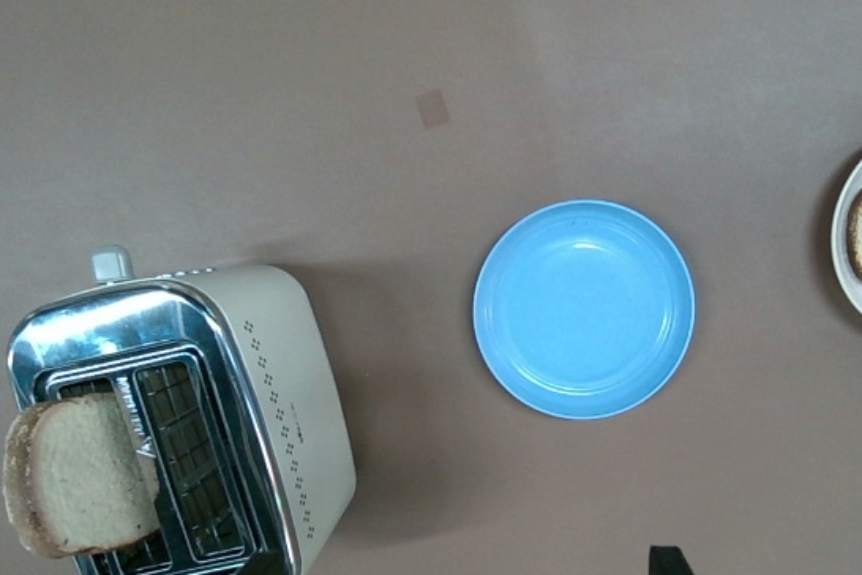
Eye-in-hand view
1. After a quarter turn to the right, which edge would the blue plate located at 584,297 be closer to, the top or bottom?
bottom
2. Would the NumPy slice img[:, :img.shape[1] // 2] include the toaster located at 212,360?
yes
3. After mirroring the image top-to-bottom, is the toaster located at 212,360 on the left or right side?
left
